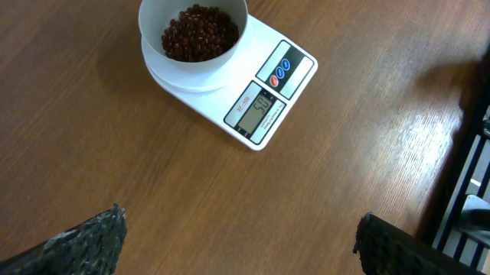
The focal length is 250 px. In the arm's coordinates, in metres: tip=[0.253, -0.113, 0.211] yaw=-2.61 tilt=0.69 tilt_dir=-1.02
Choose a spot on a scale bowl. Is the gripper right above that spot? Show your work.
Scale bowl: pixel (158, 11)
Spot straight below the gripper: (246, 205)
Gap right in the picture ~ -0.106 m
Gap up in the picture ~ 0.227 m
Picture right, in the arm's axes = (cos(yaw), sin(yaw)) = (cos(-2.61), sin(-2.61)) = (-0.862, -0.507)
Picture up, in the arm's axes = (-sin(yaw), cos(yaw)) = (0.507, -0.862)
Move = gap right * picture right + gap up * picture up = -0.106 * (-0.862, -0.507) + 0.227 * (0.507, -0.862) = (0.206, -0.142) m
Target = tip + move = (0.253, -0.113) + (0.206, -0.142) = (0.459, -0.255) m
Length of the move = sqrt(0.206**2 + (-0.142)**2) = 0.250 m
Lined up (within 0.02 m)? 0.250 >= 0.02, so no
